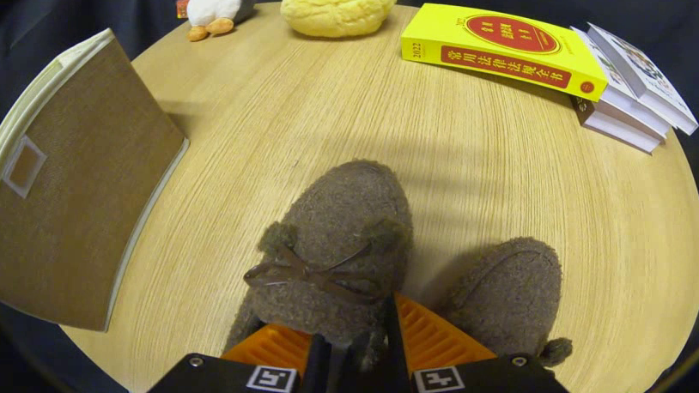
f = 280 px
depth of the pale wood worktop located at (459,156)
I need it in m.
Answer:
0.234
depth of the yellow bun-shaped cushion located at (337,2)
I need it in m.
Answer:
0.275
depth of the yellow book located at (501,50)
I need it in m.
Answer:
0.240
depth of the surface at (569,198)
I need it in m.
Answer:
0.203
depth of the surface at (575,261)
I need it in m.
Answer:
0.175
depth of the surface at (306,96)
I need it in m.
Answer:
0.285
